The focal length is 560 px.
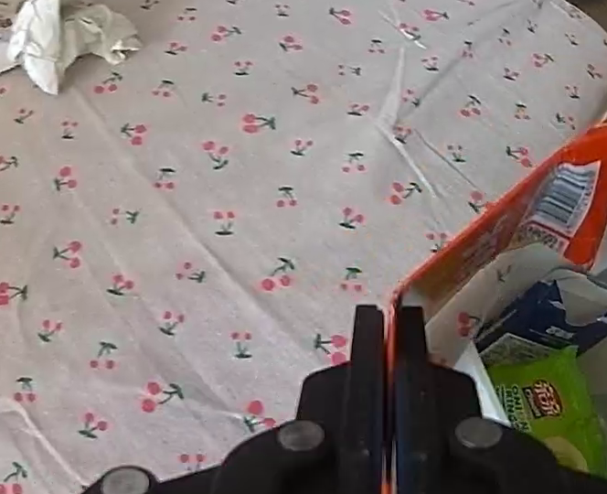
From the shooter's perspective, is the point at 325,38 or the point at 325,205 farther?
the point at 325,38

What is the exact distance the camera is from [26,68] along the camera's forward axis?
0.271 m

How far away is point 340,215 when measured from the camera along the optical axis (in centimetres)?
27.0

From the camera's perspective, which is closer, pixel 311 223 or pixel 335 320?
pixel 335 320

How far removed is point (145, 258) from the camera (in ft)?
0.827

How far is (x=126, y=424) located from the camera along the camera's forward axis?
21.5cm

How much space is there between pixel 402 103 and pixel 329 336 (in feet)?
0.445

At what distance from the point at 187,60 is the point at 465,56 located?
0.553 ft

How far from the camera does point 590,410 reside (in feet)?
1.274

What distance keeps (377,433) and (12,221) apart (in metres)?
0.231

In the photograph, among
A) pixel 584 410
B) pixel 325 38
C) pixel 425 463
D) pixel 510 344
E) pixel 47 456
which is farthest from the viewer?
pixel 510 344

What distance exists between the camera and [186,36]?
318 millimetres

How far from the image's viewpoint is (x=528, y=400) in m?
0.405

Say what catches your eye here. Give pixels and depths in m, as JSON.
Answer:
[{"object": "blue carton", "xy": [549, 321], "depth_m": 0.422}, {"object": "cherry-print table", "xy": [136, 202], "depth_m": 0.265}]

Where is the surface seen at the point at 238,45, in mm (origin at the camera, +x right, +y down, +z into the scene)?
(-41, -118, 318)

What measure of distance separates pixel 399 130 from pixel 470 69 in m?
0.074

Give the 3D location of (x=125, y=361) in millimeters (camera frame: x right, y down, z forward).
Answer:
(-76, 49, 228)

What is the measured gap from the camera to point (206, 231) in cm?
26.1
